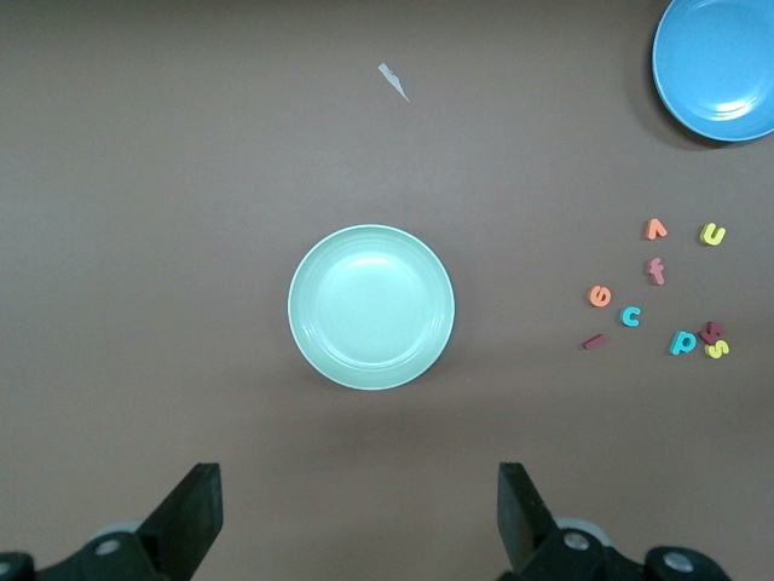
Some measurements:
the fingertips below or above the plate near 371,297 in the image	Below.
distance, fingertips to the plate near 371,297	41 centimeters.
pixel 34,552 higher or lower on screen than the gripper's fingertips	Lower.
